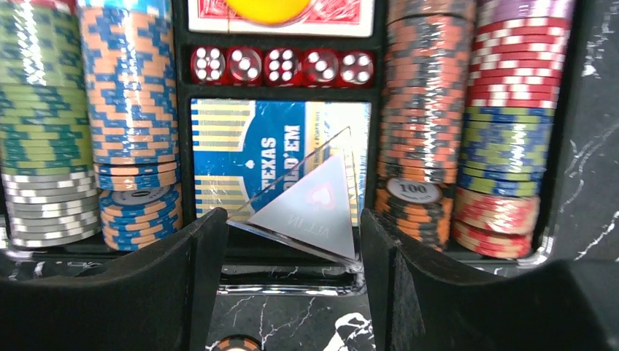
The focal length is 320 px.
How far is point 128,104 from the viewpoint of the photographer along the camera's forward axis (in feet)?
0.462

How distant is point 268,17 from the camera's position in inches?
5.75

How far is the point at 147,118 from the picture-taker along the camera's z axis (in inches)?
5.71

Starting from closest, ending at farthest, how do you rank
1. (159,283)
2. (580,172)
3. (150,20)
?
(159,283)
(150,20)
(580,172)

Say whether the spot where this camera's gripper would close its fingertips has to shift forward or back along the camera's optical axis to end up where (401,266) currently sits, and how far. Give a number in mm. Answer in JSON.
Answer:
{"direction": "back", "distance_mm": 66}

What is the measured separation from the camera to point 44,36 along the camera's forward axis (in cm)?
13.9

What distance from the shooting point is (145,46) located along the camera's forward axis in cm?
14.0

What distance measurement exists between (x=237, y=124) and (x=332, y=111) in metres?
0.048

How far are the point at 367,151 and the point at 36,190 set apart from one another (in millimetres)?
161

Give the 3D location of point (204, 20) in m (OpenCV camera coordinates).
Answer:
(-0.052, -0.077, 0.153)

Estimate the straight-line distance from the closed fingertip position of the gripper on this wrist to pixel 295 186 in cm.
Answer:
1.5

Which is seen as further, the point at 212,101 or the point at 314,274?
the point at 314,274

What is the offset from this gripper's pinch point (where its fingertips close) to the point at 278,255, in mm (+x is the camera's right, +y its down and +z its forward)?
(-9, 23, 18)

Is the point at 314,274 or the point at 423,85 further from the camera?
the point at 314,274

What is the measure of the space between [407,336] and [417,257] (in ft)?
0.066

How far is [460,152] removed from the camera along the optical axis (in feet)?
0.538

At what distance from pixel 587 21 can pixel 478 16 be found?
51 millimetres

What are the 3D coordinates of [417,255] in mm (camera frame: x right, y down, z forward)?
(30, 21, 88)

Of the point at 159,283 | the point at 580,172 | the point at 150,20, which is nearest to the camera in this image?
the point at 159,283

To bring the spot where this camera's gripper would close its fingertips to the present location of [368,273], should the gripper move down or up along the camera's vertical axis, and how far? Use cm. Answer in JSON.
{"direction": "down", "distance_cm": 2.0}

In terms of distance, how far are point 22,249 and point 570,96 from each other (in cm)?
28.9

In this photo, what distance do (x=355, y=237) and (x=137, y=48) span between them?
13.5 centimetres

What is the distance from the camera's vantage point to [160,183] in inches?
6.06

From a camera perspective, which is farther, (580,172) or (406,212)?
(580,172)

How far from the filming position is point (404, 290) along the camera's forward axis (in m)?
0.081

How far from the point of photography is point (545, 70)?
5.50 inches

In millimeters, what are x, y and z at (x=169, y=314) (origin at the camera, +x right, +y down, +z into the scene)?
(-38, 36, 84)
